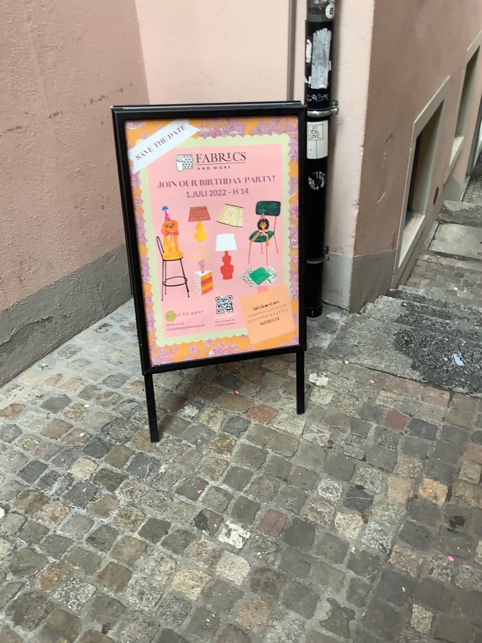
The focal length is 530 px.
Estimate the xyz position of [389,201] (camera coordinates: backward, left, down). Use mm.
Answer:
(-3121, -872, -664)

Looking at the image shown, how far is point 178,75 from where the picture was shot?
2420 mm

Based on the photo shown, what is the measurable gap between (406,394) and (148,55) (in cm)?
188

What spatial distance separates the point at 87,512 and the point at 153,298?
726mm

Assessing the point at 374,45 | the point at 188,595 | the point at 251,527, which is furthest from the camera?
the point at 374,45

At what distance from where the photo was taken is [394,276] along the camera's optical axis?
3.82 metres

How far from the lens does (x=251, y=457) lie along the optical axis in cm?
194

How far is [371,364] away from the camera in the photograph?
2441mm

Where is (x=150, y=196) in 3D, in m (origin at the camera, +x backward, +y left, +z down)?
(-1.76, 0.29, -0.39)

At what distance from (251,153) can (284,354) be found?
3.31 ft

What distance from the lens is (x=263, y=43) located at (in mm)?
2203

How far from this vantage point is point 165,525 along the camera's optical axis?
168cm

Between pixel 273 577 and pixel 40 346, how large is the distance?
55.3 inches

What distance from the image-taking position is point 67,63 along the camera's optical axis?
2.09m

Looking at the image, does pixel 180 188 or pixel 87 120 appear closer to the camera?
pixel 180 188

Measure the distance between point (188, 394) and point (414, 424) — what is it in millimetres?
916

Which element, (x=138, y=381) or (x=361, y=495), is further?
(x=138, y=381)

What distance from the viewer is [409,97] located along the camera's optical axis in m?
2.99

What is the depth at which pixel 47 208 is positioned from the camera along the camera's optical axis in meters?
2.18

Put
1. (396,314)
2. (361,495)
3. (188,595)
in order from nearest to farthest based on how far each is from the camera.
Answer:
(188,595)
(361,495)
(396,314)

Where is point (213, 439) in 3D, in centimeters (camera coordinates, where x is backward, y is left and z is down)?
(-201, 10, 47)

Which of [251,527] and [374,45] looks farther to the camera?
[374,45]

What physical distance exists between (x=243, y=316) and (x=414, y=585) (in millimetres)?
1009
